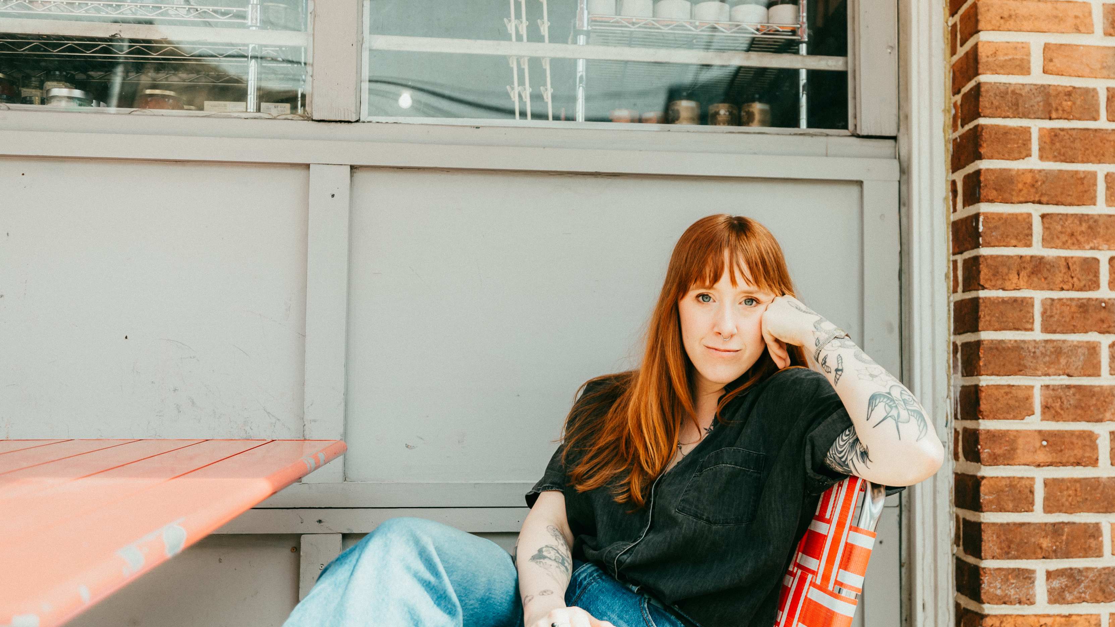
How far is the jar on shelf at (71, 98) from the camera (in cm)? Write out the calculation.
Edge pixels: (44, 98), (92, 99)
Real span ~ 11.7 cm
Span in pixels = sqrt((92 - 44)**2 + (99 - 98)**2) = 48 px
Focal length ~ 810 px
Depth = focal length * real span / span in pixels = 810 * 11.7 / 48 = 197.4 cm
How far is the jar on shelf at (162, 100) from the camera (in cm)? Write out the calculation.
Edge pixels: (136, 99), (182, 100)
Real span ~ 11.4 cm
Span in pixels = sqrt((182 - 136)**2 + (100 - 99)**2) = 46 px
Depth = focal length * real span / span in pixels = 810 * 11.4 / 46 = 200.7 cm
